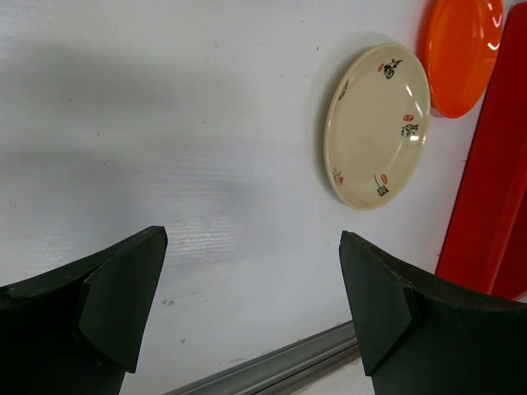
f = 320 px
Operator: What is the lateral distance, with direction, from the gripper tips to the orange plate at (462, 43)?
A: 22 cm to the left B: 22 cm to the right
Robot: B
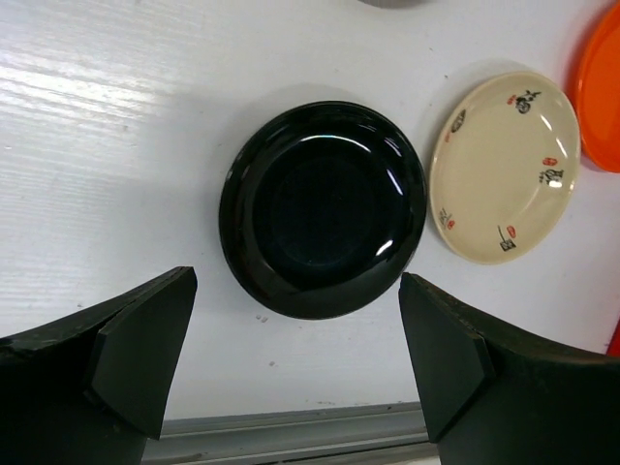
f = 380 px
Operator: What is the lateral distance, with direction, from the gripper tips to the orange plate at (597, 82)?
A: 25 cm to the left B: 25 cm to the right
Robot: B
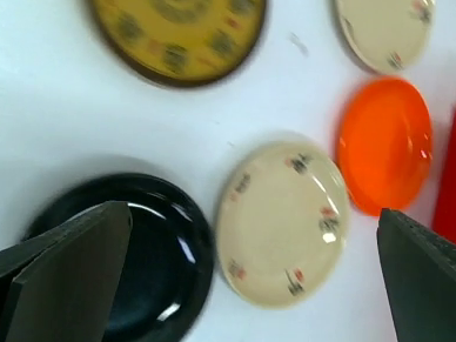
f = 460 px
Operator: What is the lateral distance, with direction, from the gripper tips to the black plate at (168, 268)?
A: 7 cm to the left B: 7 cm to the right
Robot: A
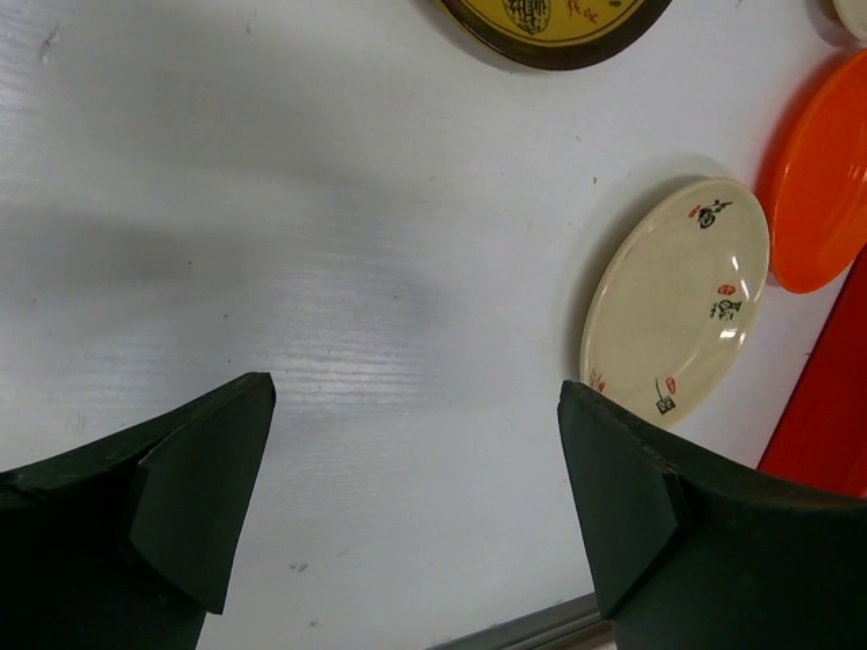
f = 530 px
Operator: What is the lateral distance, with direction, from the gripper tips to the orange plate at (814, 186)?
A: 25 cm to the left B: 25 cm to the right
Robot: B
